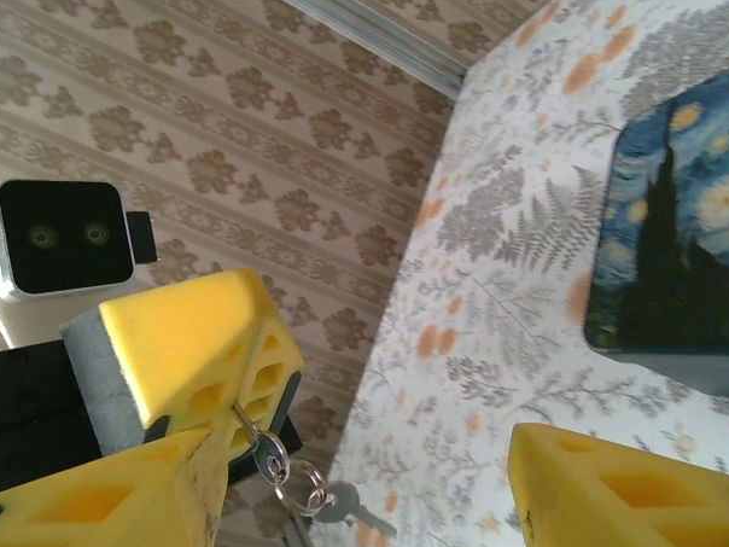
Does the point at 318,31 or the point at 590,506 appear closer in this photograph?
the point at 590,506

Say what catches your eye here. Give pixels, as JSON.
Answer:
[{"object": "key ring", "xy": [298, 486]}]

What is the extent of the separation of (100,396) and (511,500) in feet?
0.94

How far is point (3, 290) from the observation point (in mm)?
161

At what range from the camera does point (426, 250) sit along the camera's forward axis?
611 millimetres

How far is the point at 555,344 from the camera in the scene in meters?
0.34

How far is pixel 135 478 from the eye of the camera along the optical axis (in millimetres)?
72

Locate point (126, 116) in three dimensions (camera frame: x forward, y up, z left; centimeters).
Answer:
(64.1, 21.7, 32.9)

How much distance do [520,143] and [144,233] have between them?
0.41 meters

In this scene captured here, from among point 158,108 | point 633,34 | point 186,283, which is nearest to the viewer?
point 186,283

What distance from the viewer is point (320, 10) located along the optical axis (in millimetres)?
729

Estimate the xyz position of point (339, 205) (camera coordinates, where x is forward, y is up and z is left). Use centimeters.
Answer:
(73.9, 10.6, 3.9)

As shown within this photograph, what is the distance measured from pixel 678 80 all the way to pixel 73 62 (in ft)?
2.29

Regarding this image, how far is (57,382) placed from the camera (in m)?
0.15

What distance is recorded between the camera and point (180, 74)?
0.67m

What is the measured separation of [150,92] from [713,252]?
0.69m

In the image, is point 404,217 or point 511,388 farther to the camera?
point 404,217

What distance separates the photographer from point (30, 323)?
0.17 metres
